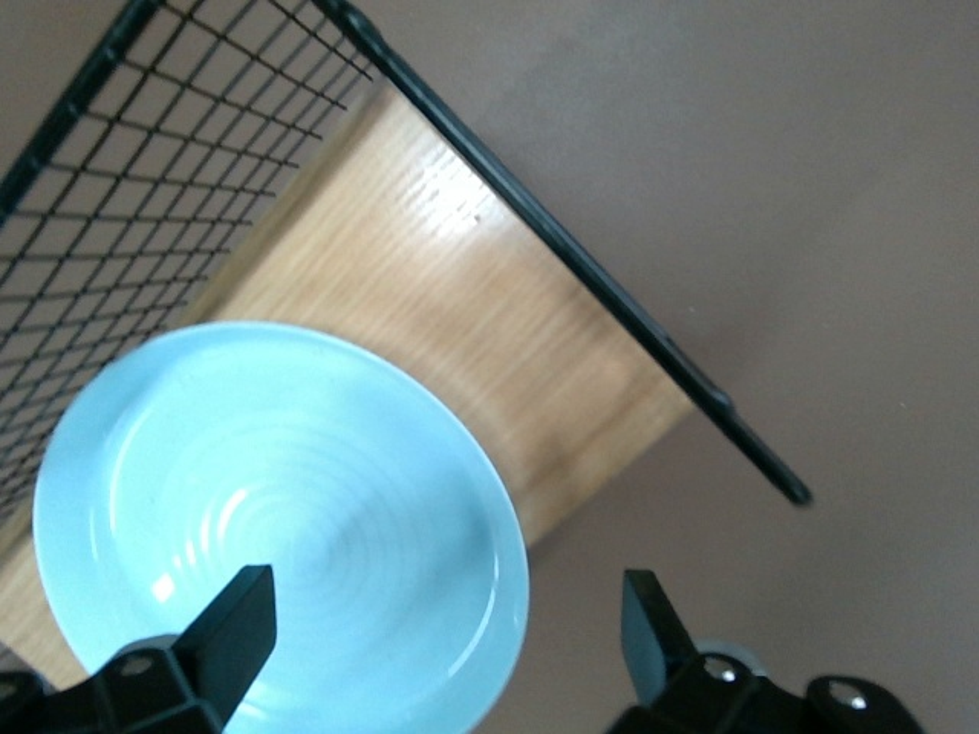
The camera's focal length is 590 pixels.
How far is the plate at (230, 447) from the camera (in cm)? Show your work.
Actual size ≈ 17.7 cm
Edges: (35, 528), (517, 528)
Apparent size = 517 - 35 = 482 px
Distance from the camera = focal length * actual size / apparent size = 590 * 17.7 / 482 = 21.7 cm
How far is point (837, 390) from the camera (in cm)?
35.2
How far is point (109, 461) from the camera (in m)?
0.222
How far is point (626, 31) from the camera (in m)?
0.324
